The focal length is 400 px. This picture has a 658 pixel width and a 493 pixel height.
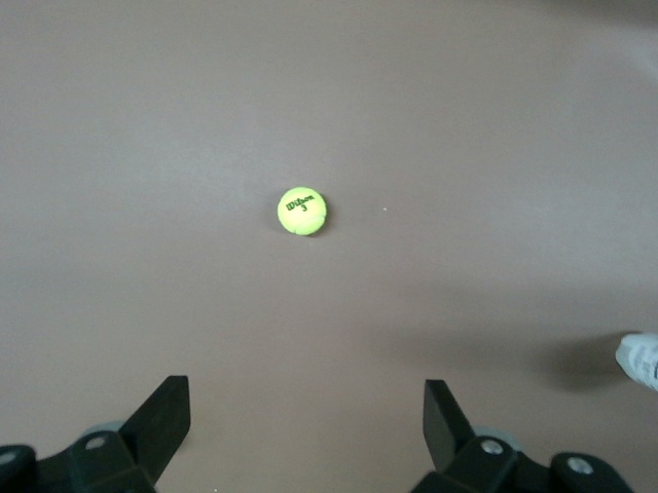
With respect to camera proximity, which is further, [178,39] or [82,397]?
[82,397]

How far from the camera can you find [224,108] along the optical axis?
23.98 inches

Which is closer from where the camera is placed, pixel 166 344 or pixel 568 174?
pixel 568 174

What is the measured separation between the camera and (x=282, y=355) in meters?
0.629

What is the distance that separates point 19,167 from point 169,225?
10.24 inches

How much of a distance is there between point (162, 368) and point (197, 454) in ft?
0.505

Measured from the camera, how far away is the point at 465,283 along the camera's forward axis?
23.96 inches

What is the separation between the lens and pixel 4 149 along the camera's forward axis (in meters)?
0.629

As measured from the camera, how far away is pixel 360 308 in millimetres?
618

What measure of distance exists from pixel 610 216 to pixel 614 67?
21.7cm

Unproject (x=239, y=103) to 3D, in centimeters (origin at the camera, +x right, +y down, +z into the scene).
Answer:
(-14.3, -22.6, 60.7)

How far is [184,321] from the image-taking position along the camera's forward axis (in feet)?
2.078

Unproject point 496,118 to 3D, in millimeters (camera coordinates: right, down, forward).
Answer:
(244, -197, 591)

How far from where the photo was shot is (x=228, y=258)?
2.045ft

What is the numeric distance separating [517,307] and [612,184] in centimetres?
23.0

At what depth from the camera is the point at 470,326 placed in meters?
0.612

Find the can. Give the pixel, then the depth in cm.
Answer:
(640, 359), 55.5 cm

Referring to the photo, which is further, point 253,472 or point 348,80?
point 253,472
